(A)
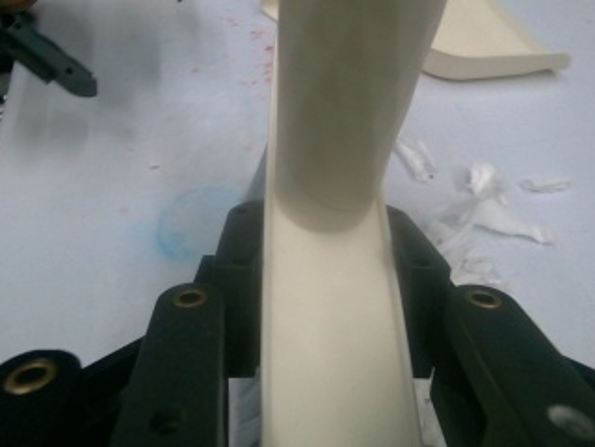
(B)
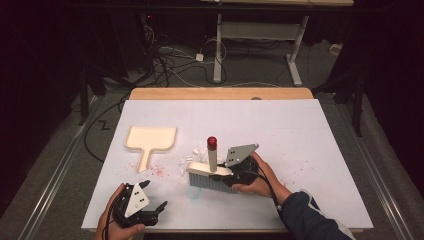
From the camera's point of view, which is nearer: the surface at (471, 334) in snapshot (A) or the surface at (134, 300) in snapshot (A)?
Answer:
The surface at (471, 334) in snapshot (A).
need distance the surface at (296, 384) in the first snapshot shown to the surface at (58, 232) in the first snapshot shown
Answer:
6.1 inches.
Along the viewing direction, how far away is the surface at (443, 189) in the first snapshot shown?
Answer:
8.2 inches.
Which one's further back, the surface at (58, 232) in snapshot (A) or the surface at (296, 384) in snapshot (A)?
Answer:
The surface at (58, 232) in snapshot (A).
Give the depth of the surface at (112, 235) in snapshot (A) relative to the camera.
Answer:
7.1 inches.
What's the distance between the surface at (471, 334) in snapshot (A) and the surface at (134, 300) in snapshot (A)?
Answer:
5.4 inches.
